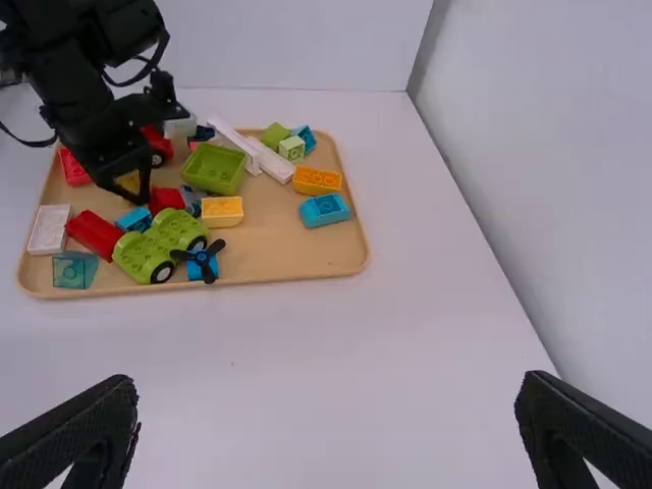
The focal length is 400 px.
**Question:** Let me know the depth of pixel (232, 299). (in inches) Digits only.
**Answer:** 17.1

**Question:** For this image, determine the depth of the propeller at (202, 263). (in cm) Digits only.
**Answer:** 42.5

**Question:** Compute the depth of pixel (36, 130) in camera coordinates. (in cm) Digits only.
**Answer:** 54.7

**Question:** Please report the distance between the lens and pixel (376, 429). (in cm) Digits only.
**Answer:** 37.6

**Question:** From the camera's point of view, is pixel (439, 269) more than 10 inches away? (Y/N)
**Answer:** Y

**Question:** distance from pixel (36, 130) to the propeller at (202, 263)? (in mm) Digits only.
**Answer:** 347

